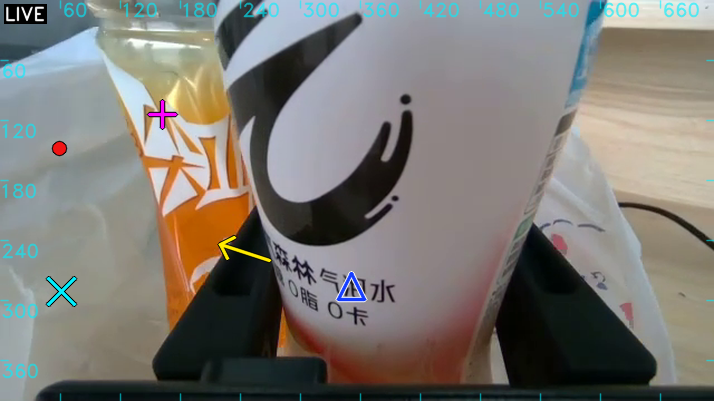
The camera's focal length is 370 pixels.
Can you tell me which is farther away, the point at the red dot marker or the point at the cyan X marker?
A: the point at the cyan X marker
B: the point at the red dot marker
A
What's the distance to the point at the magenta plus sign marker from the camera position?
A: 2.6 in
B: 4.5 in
B
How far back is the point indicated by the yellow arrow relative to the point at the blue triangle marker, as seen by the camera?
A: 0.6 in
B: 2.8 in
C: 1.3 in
B
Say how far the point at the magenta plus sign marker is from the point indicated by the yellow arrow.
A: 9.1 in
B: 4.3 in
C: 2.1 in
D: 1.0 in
C
